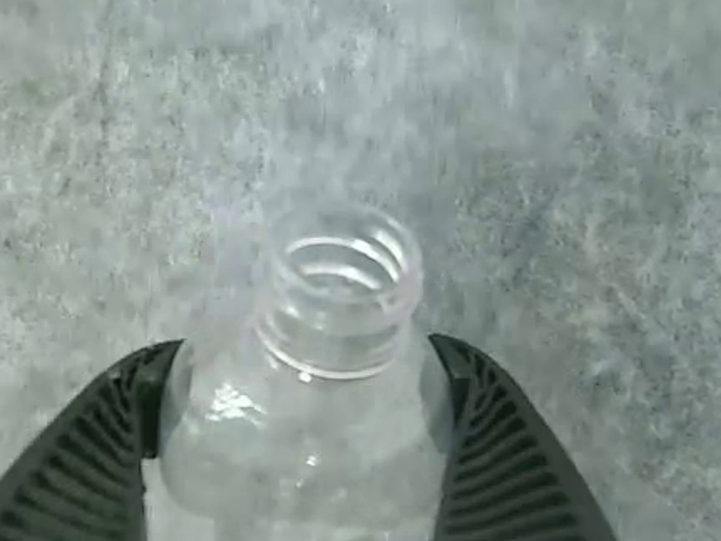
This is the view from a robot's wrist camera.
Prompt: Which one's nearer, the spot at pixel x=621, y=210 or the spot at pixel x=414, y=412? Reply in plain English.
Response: The spot at pixel x=414, y=412 is nearer the lens.

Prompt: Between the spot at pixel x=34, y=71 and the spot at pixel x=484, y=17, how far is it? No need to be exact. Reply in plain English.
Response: approx 11 centimeters

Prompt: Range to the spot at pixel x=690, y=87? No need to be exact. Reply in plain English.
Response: Maybe 18 centimeters.

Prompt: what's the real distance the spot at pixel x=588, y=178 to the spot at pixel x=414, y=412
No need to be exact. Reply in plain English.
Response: approx 9 centimeters

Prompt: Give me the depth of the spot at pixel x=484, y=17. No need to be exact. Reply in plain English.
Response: Depth: 18 centimeters.

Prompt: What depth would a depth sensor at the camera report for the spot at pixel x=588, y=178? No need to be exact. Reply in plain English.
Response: I'd estimate 18 centimeters.

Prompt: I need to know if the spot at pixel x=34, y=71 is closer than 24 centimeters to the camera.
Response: yes

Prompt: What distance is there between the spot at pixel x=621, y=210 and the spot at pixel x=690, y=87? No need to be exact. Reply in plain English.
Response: Close to 3 centimeters.

